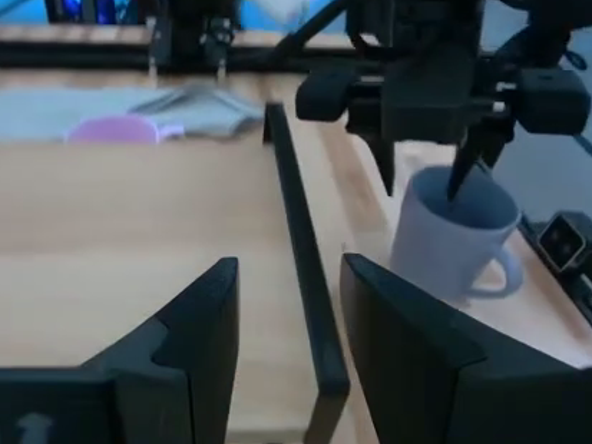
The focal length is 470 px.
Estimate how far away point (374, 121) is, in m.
0.345
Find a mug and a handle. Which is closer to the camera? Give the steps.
Mug: at (452, 232), depth: about 36.7 cm
Handle: at (513, 267), depth: about 41.8 cm
Comparison: 36.7 < 41.8
Closer to the camera: mug
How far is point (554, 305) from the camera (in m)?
0.425
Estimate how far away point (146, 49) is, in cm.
77.5
